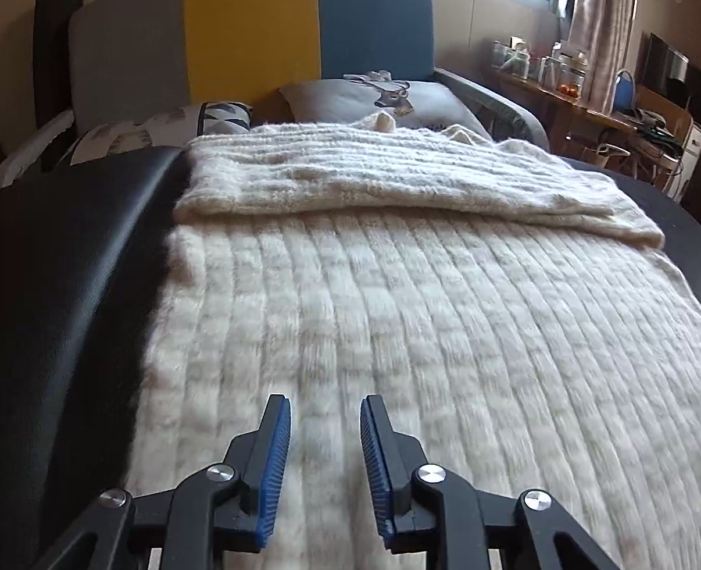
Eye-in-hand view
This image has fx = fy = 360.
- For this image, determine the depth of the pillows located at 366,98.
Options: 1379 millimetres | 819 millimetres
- 819 millimetres
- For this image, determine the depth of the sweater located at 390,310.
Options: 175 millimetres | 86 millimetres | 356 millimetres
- 175 millimetres
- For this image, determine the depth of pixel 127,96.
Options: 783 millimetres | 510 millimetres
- 783 millimetres
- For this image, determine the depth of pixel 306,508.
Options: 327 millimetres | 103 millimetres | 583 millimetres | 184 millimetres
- 103 millimetres
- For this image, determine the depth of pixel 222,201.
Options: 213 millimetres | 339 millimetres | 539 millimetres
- 213 millimetres
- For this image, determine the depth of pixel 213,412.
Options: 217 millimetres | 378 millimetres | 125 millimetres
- 125 millimetres
